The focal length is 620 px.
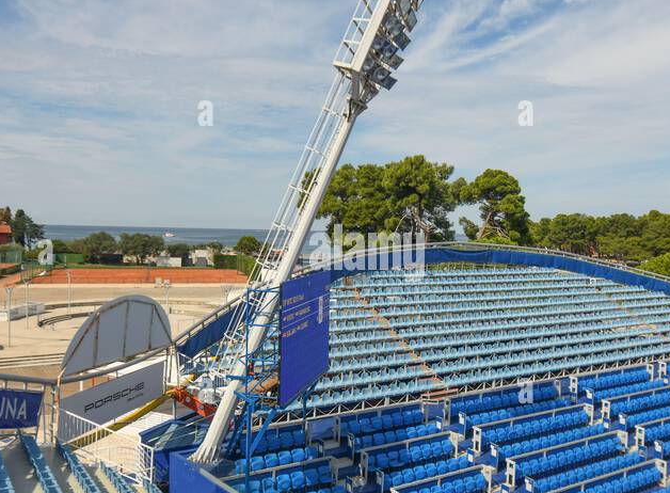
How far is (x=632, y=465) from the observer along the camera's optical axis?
59.3 ft

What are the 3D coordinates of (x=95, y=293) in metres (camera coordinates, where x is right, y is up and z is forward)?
(-24.30, -5.06, 64.36)

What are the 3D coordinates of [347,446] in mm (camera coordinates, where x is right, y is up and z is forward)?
(364, -5587, 16758)

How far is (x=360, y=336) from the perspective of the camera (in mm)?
22747

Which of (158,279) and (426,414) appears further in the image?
(158,279)

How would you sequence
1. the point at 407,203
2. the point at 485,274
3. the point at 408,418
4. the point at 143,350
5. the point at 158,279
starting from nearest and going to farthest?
the point at 408,418
the point at 143,350
the point at 485,274
the point at 407,203
the point at 158,279

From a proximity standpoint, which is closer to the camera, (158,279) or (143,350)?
(143,350)

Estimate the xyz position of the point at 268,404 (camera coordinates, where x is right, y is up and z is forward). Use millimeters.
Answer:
(-1606, -3904, 14933)

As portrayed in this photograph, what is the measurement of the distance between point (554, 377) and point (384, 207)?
3519 centimetres

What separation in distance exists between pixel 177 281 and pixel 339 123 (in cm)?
6245

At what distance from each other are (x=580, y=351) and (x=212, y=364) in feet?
55.8

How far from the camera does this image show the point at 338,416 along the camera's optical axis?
17476mm

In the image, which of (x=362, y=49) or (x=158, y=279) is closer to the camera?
(x=362, y=49)

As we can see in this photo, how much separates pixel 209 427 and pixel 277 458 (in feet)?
6.70

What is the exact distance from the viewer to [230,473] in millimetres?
14443

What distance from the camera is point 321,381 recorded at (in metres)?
19.1

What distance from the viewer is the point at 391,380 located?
1988 cm

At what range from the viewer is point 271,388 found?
15.2m

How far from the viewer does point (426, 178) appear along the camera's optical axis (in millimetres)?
56376

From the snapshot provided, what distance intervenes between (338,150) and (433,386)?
31.1ft

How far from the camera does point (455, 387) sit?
69.2 feet

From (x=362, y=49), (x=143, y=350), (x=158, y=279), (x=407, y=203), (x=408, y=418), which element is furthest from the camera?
(x=158, y=279)

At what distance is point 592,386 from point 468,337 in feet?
16.6
